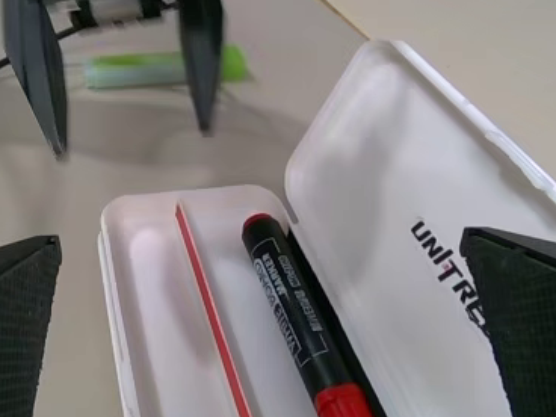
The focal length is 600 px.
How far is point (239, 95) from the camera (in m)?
0.39
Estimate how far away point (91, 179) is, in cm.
31.5
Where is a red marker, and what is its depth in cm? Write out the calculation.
Location: (316, 348)
Opposite edges: (295, 362), (335, 344)
Span in the image = √((335 − 295)² + (362 − 344)²) = 44 px
True span ≈ 1.6 cm
Depth = focal length × true span / span in the image = 600 × 1.6 / 44 = 21.8 cm
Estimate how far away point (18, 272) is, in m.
0.08
